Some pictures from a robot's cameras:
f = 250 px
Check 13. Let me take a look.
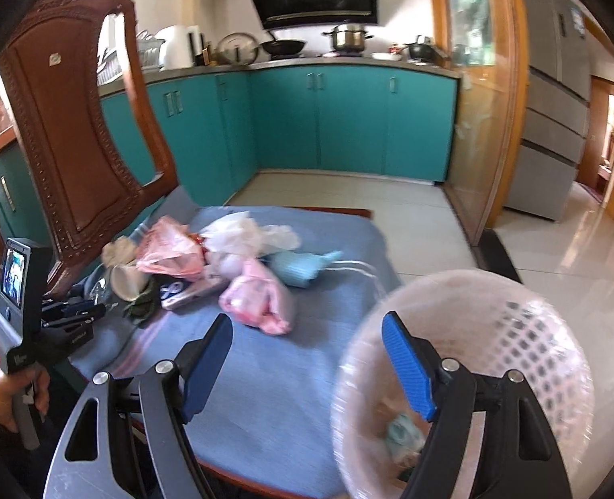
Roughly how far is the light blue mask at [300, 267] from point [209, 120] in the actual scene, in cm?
108.7
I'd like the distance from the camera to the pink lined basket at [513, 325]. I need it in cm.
21.3
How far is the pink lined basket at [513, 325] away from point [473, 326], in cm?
6.0
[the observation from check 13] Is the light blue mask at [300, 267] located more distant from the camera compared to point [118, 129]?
no
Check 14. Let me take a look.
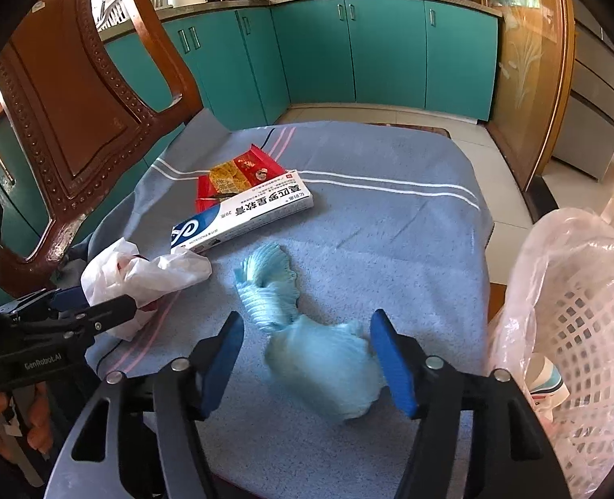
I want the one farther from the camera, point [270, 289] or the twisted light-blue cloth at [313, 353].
point [270, 289]
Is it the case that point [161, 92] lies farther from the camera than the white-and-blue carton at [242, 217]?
yes
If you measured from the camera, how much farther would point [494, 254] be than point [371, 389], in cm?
52.7
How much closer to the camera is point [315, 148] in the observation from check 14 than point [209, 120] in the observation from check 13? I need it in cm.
74.1
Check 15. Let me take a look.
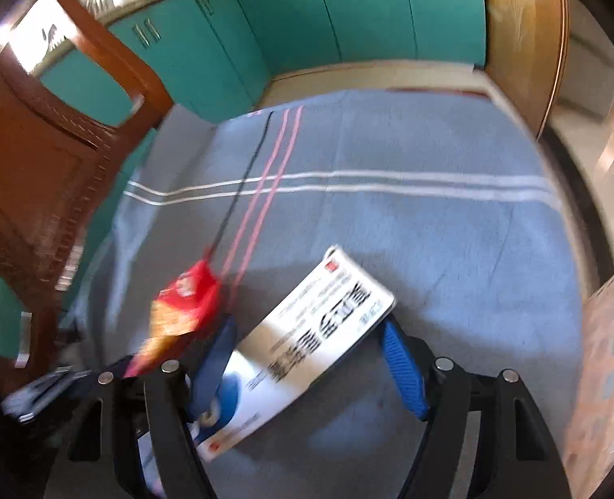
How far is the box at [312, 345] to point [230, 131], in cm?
25.3
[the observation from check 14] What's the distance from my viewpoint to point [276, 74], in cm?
117.0
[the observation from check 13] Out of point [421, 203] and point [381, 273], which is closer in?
point [381, 273]
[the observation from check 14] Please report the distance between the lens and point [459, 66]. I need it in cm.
88.1
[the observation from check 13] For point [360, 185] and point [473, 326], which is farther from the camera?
point [360, 185]
